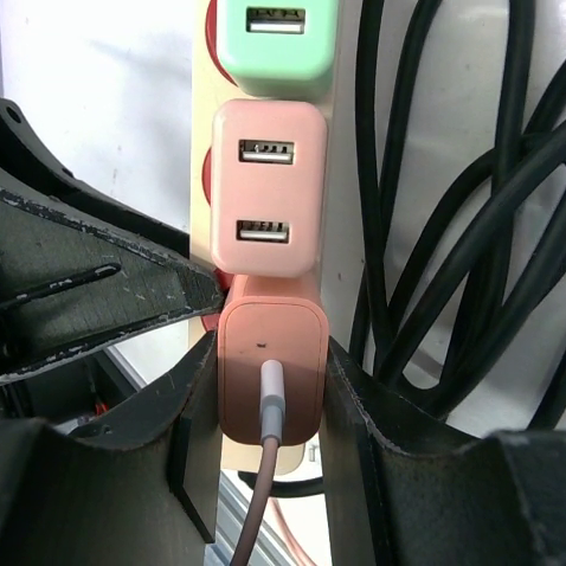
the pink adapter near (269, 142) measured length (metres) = 0.040
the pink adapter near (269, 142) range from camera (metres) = 0.105
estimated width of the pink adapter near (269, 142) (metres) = 0.025
